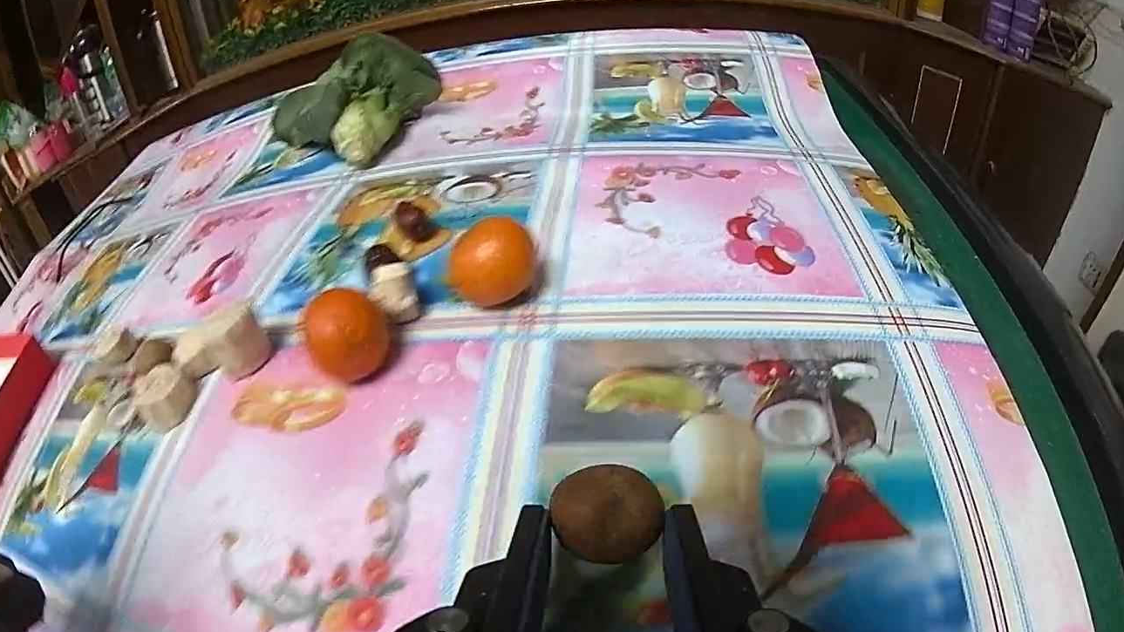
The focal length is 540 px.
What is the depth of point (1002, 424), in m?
0.152
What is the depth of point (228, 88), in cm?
94.9
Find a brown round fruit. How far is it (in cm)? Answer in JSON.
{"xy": [606, 512], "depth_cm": 10.9}
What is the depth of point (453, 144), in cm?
31.3
